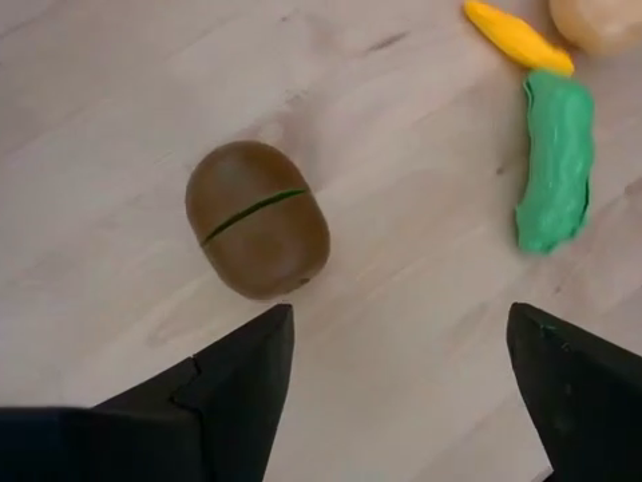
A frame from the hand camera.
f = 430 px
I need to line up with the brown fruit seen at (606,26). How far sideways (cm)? 11.4 to the right
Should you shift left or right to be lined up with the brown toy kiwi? left
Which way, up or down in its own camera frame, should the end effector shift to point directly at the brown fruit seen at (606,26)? up
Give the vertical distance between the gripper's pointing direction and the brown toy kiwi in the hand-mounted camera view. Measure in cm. 1.4 up
